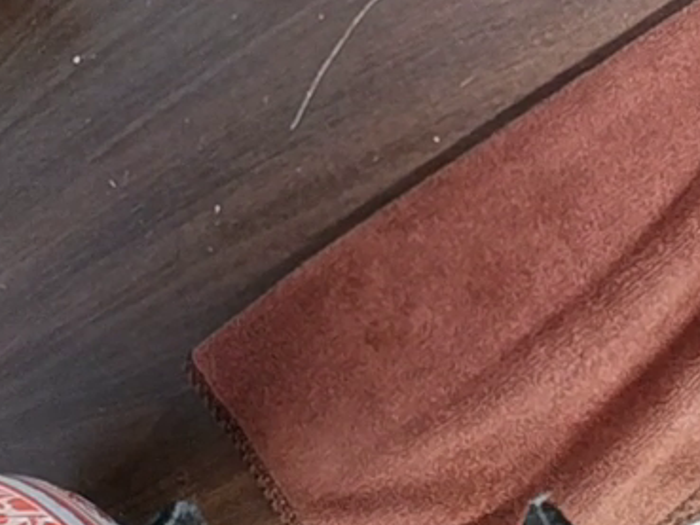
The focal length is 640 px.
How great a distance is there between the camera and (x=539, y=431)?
187mm

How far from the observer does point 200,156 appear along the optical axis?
21.6 centimetres

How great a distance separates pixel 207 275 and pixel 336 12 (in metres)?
0.101

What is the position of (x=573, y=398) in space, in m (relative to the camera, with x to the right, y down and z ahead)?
(0.068, 0.043, 0.185)

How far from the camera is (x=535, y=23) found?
191 mm

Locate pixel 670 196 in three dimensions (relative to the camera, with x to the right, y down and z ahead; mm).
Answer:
(99, -19, 180)

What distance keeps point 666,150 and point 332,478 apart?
5.90 inches

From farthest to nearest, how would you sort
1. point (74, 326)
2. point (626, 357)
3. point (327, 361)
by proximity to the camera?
point (74, 326)
point (327, 361)
point (626, 357)

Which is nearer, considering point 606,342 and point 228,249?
point 606,342

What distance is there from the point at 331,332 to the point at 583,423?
8.4 cm

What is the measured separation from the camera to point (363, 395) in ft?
0.657

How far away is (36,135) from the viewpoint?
0.766 feet

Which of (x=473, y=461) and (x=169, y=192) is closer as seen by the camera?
(x=473, y=461)

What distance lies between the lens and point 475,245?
19.4 centimetres

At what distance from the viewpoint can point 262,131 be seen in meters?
0.211

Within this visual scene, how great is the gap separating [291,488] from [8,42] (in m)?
0.217

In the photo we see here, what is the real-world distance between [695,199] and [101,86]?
0.215 metres

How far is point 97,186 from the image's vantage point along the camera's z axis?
0.739 ft

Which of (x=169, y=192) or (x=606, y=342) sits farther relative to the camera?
(x=169, y=192)

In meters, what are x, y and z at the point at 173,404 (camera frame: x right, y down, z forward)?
(-0.062, 0.051, 0.216)

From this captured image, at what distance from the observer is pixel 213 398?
0.694ft

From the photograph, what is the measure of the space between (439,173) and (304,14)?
74mm

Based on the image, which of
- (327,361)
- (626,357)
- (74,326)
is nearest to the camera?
(626,357)
